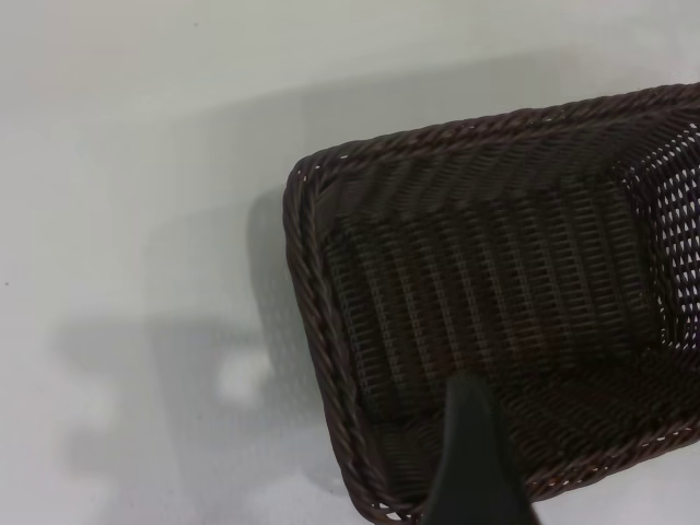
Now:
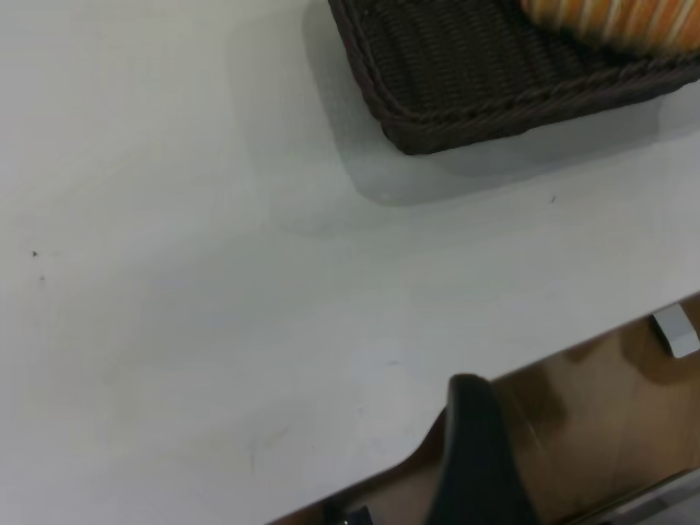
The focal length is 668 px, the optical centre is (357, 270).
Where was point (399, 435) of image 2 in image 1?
out of view
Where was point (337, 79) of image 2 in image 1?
[288, 315]
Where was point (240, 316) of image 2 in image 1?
out of view
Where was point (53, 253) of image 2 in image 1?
out of view
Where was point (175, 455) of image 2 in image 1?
out of view
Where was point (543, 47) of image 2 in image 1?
[528, 300]
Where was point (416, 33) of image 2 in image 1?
[389, 270]
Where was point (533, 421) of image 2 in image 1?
hidden
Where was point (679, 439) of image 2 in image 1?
hidden
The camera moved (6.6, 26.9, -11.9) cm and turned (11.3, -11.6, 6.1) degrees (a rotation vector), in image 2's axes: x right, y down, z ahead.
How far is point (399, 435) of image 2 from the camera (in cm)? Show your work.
Same point in image 1: out of view, so can't triangulate
Estimated depth ≈ 44.2 cm
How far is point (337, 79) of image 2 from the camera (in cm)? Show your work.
Same point in image 1: (288, 315)
Lens distortion: small
Without the rotation = (288, 315) rotated by (-11.3, 11.6, -6.1) degrees = (436, 451)
Disparity in y = 451 - 79 = 372 px
Pixels from centre = 451 - 270 = 181 px
Depth = (focal length × move down - pixels from centre × move ahead) / disparity = (668 × 26.9 - 181 × (-11.9)) / 372 = (17969.2 - (-2153.9)) / 372 = 20123.1 / 372 = 54.1 cm
